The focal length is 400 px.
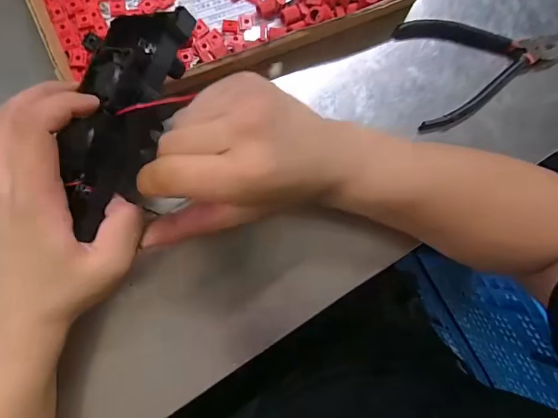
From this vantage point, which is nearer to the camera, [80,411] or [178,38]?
[178,38]

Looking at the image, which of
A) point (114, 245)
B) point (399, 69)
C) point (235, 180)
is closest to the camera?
point (235, 180)

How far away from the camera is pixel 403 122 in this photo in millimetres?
364

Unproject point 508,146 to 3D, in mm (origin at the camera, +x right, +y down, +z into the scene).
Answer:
(204, -56, 377)

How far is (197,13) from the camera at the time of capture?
13.33 inches

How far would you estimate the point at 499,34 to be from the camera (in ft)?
1.274

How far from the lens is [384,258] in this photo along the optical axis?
35.9cm

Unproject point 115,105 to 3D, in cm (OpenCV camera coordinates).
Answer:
(-10.1, -6.4, 23.8)

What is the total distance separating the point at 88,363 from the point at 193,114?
245mm

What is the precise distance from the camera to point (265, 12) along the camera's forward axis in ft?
1.106

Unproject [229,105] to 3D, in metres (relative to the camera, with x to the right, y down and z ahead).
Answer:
(-0.028, -0.058, 0.221)

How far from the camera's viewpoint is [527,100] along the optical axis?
0.382 metres

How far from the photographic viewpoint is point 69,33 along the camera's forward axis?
12.41 inches

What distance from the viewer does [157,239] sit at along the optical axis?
0.789ft

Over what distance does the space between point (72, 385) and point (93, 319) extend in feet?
0.179

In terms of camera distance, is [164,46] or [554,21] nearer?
[164,46]

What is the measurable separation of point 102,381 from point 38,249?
6.86 inches

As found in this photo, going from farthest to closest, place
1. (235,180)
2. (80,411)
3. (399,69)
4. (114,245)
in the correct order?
(399,69)
(80,411)
(114,245)
(235,180)

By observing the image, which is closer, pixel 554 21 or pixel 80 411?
pixel 80 411

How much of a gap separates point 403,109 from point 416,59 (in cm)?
4.7

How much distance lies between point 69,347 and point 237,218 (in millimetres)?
208

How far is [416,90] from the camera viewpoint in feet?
1.207

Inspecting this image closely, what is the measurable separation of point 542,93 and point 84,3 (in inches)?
16.25
